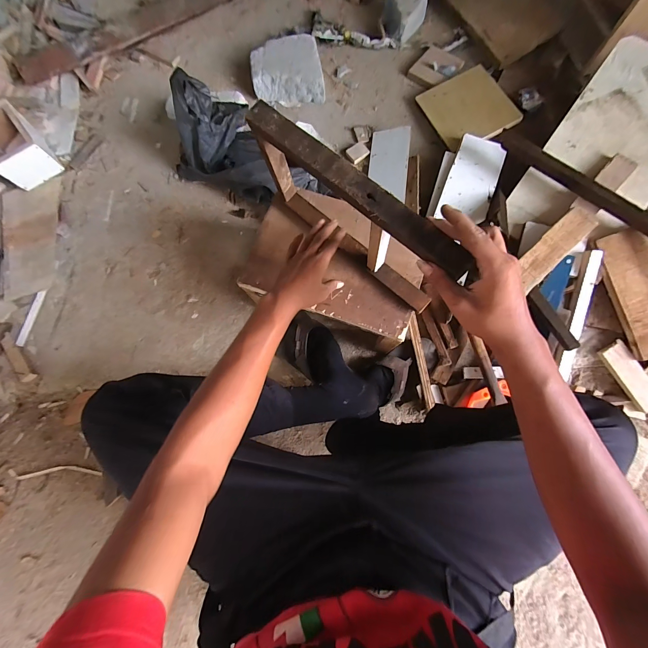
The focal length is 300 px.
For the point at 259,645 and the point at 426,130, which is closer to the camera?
the point at 259,645

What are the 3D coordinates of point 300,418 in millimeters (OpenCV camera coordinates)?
(-43, 177, 569)

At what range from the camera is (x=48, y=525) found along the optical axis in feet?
2.364

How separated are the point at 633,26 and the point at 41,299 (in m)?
1.640

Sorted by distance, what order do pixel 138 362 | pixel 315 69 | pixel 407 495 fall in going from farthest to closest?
pixel 315 69
pixel 138 362
pixel 407 495

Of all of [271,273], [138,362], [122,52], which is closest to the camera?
[271,273]

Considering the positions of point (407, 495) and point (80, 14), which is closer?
point (407, 495)

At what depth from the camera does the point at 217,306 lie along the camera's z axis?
2.556 feet

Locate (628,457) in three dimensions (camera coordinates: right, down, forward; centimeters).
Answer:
(45.0, 19.7, 44.8)

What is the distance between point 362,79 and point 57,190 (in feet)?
3.103

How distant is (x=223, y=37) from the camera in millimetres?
968

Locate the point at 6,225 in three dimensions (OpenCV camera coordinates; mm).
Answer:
(-861, -268, 821)

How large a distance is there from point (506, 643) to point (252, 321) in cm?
50.0

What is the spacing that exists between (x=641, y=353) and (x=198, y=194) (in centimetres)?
116.6

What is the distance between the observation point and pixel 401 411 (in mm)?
738

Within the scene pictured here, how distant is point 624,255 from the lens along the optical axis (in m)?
0.659

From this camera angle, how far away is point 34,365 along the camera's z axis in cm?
74.3

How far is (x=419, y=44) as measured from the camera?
3.036 feet

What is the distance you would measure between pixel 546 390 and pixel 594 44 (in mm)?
1112

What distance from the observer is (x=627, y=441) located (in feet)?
1.475

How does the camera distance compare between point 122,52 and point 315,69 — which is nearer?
point 315,69

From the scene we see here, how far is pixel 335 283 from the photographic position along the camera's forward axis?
519 millimetres

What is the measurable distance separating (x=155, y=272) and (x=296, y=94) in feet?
2.141
